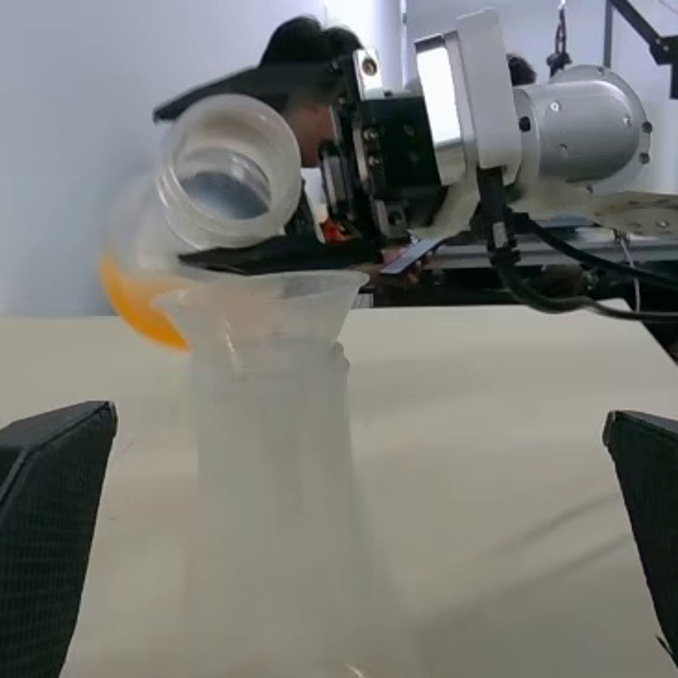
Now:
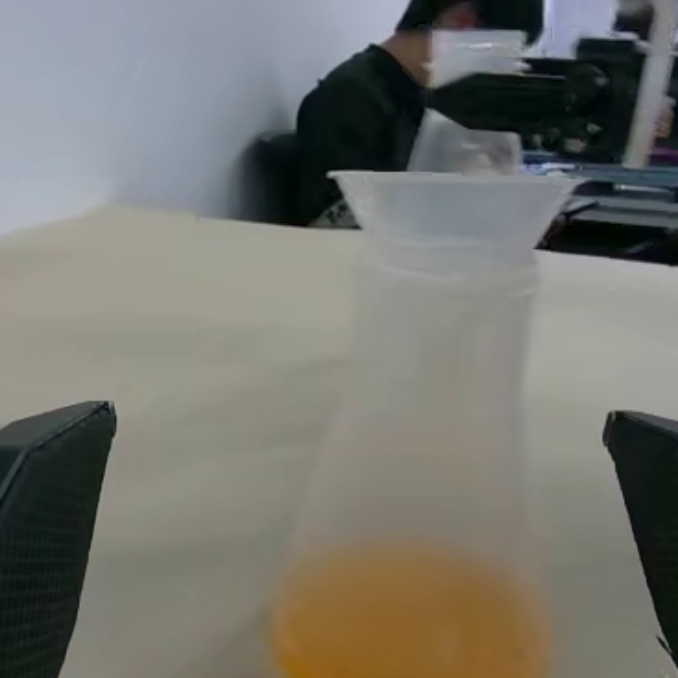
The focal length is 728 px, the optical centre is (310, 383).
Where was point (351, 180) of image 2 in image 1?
[167, 302]
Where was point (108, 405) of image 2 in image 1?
on the gripper
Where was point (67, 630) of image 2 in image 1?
on the gripper
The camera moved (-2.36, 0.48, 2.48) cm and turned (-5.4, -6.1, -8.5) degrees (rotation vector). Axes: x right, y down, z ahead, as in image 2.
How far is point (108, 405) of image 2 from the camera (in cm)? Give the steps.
Same point in image 1: it moves with the camera, so can't triangulate
Depth by eye ~ 10.1 cm
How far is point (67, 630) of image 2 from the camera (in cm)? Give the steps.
Same point in image 1: it moves with the camera, so can't triangulate
Depth by eye ~ 8.2 cm
